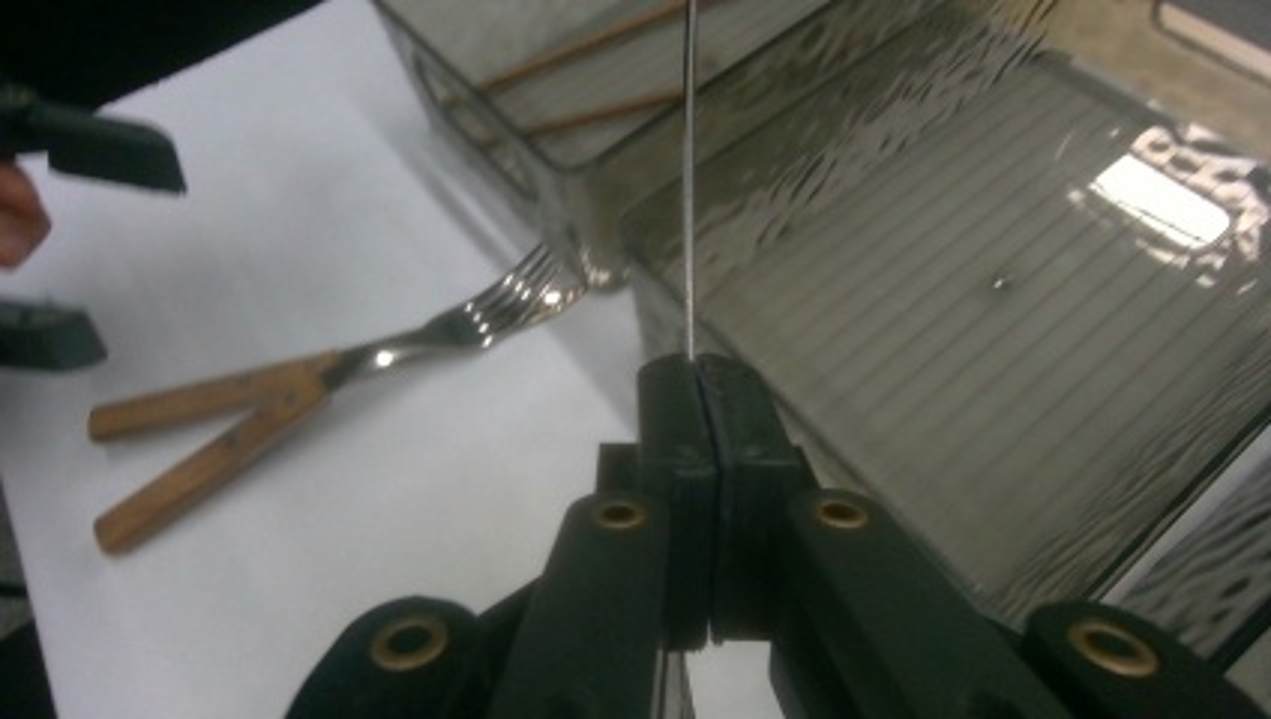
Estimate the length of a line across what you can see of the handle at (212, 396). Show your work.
Actual size ≈ 9.6 cm
Opposite edges: (87, 427), (326, 370)
Size in the image = √((326 - 87)² + (427 - 370)²) = 246 px
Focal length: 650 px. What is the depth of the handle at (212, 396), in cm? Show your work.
Distance from the camera = focal length × actual size / size in the image = 650 × 9.6 / 246 = 25.4 cm
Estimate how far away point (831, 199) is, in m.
0.28
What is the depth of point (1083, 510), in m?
0.22
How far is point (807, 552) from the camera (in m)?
0.07
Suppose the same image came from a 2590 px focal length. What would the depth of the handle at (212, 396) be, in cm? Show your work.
Distance from the camera = focal length × actual size / size in the image = 2590 × 9.6 / 246 = 101.1 cm
